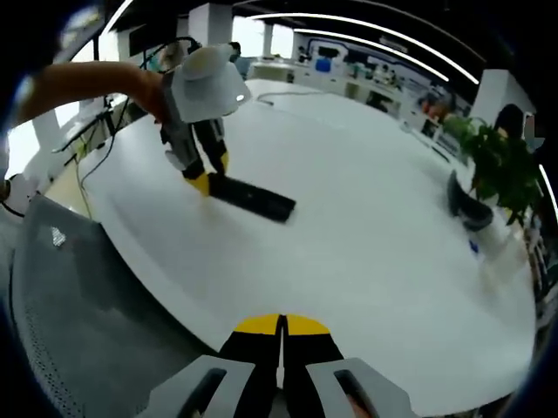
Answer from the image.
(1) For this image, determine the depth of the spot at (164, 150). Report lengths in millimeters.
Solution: 347 millimeters.
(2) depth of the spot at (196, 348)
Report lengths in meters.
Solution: About 0.146 meters.
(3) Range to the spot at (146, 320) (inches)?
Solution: Close to 5.9 inches.
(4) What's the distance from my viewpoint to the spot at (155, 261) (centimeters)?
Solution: The spot at (155, 261) sits about 19.1 centimeters away.
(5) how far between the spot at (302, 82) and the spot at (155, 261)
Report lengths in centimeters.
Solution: The distance is about 284.6 centimeters.
